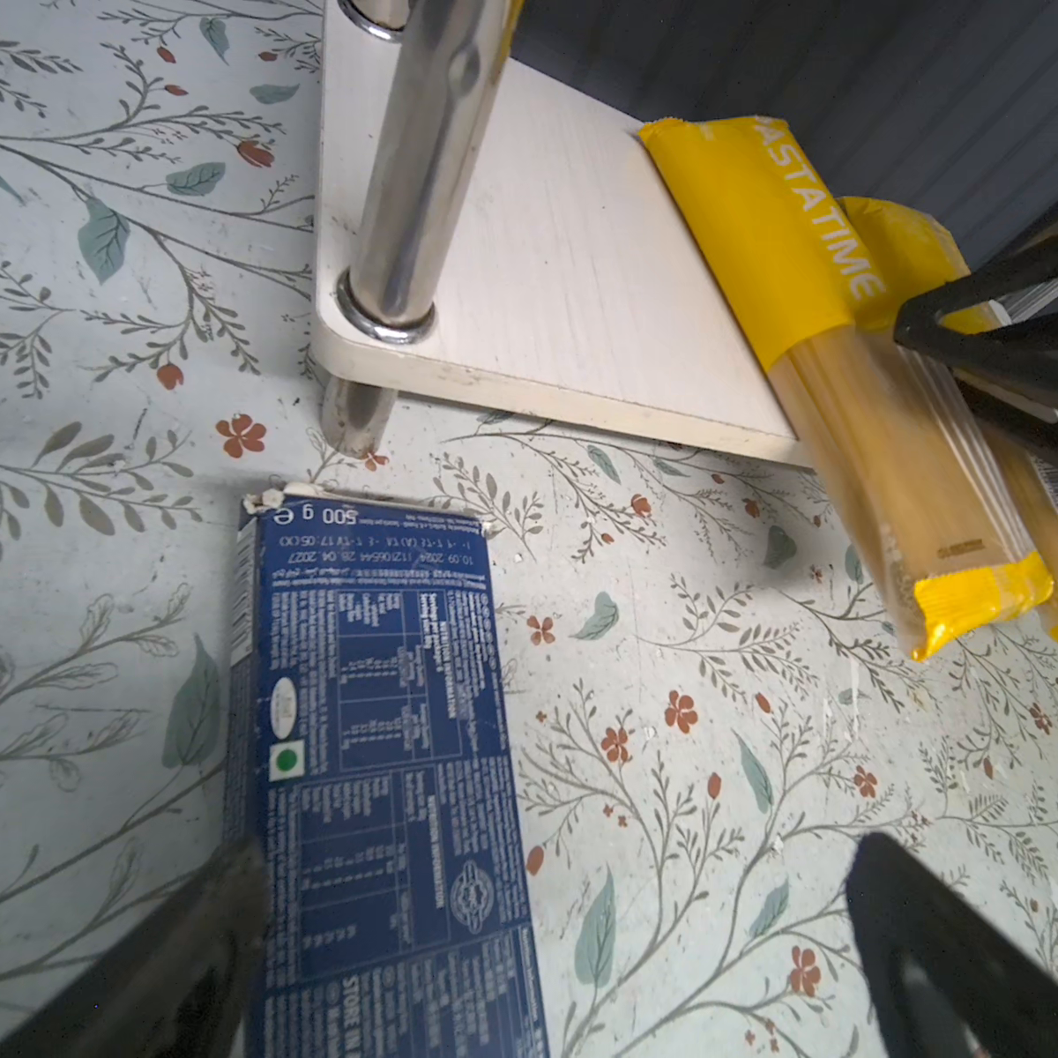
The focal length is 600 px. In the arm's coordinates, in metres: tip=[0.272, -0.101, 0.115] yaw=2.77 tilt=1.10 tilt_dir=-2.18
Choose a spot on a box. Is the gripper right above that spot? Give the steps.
Box: pixel (367, 784)
Going straight down, the gripper lands at: (433, 902)
Error right in the image ≈ -0.020 m
Error up in the image ≈ 0.023 m
Image right, in the arm's axes = (cos(yaw), sin(yaw)) = (cos(2.77), sin(2.77)) = (-0.932, 0.363)
Image up, in the arm's axes = (-sin(yaw), cos(yaw)) = (-0.363, -0.932)
Move = error right × image right + error up × image up = -0.020 × (-0.932, 0.363) + 0.023 × (-0.363, -0.932) = (0.010, -0.029) m
Goal = tip + move = (0.272, -0.101) + (0.010, -0.029) = (0.282, -0.130) m
Distance to move = √(0.010² + (-0.029)²) = 0.031 m
Lined up (within 0.02 m)? 0.031 ≥ 0.02, so no
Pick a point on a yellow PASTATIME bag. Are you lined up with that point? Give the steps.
Yellow PASTATIME bag: pixel (819, 266)
Going straight down, the gripper lands at: (433, 902)
Error right in the image ≈ 0.138 m
Error up in the image ≈ 0.237 m
Image right, in the arm's axes = (cos(yaw), sin(yaw)) = (cos(2.77), sin(2.77)) = (-0.932, 0.363)
Image up, in the arm's axes = (-sin(yaw), cos(yaw)) = (-0.363, -0.932)
Move = error right × image right + error up × image up = 0.138 × (-0.932, 0.363) + 0.237 × (-0.363, -0.932) = (-0.215, -0.171) m
Goal = tip + move = (0.272, -0.101) + (-0.215, -0.171) = (0.057, -0.272) m
Distance to move = √((-0.215)² + (-0.171)²) = 0.275 m
Lined up (within 0.02 m)? 0.275 ≥ 0.02, so no
